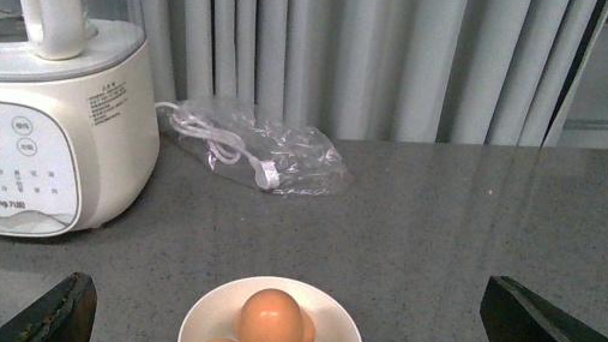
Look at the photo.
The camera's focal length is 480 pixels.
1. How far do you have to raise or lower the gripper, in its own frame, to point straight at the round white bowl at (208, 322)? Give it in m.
It's 0.185 m down.
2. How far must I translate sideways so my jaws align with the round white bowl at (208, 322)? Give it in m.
Should be 0.032 m left.
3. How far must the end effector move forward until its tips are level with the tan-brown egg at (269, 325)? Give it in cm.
Roughly 12.6 cm ahead of the tips.
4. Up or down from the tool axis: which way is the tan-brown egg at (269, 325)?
Go down.
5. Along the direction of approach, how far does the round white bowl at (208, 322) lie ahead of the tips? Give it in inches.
Approx. 6.6 in.
